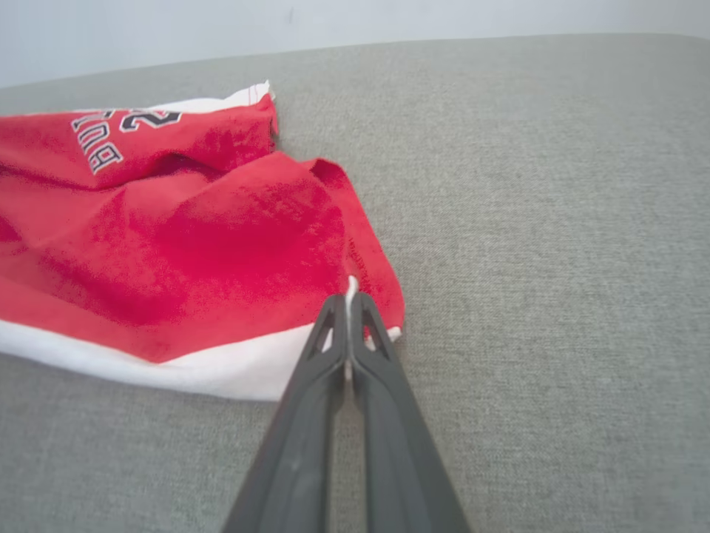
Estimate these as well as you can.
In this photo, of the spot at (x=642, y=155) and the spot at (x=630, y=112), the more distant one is the spot at (x=630, y=112).
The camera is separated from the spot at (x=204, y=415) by 5 in.
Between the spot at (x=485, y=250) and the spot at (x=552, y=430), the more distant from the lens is the spot at (x=485, y=250).
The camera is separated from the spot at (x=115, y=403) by 6 in.
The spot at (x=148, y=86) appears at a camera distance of 13 in.
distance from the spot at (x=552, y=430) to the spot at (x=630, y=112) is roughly 8 in
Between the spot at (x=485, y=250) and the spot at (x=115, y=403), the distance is 7 in.
